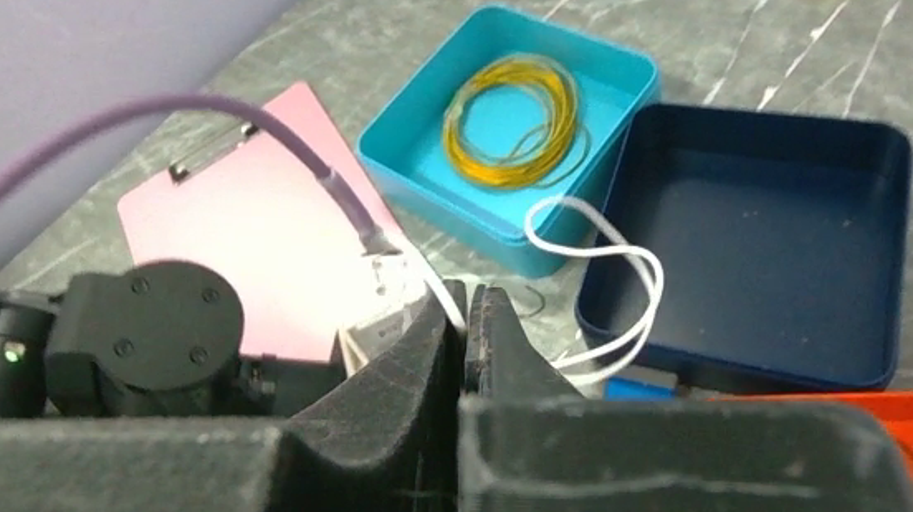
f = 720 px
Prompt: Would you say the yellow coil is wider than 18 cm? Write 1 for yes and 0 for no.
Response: 0

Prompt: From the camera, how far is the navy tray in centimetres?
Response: About 51.8 cm.

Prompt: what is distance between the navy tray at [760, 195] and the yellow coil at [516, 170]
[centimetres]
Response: About 18.4 cm.

